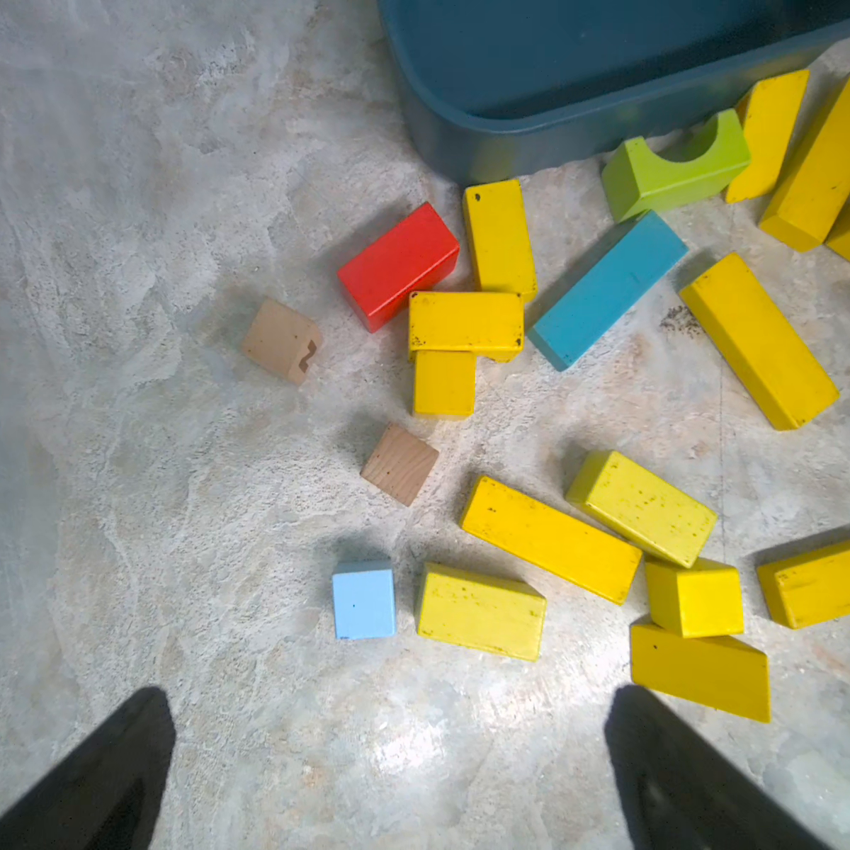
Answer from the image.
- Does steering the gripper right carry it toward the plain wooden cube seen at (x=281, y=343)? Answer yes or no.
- No.
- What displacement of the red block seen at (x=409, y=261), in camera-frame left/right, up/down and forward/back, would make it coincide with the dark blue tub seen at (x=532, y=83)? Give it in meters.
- Right by 0.071m / up by 0.105m / forward by 0.031m.
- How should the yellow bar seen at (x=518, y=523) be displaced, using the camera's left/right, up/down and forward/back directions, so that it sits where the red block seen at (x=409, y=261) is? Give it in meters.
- Left by 0.056m / up by 0.124m / back by 0.006m.
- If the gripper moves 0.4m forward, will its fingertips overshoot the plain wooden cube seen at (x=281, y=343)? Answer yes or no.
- Yes.
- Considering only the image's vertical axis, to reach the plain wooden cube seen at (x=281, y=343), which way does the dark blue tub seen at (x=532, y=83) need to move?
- Down.
